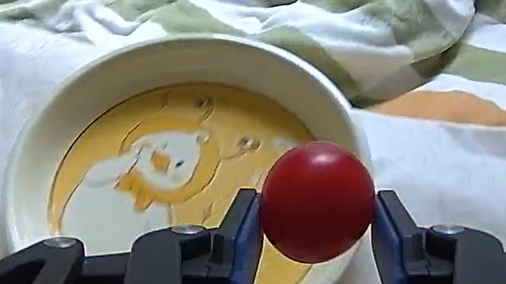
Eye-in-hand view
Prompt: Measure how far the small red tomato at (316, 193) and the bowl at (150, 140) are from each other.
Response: 0.227 m.

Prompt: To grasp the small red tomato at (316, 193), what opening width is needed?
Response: 0.026 m.

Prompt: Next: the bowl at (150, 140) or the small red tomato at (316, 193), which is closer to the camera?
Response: The small red tomato.

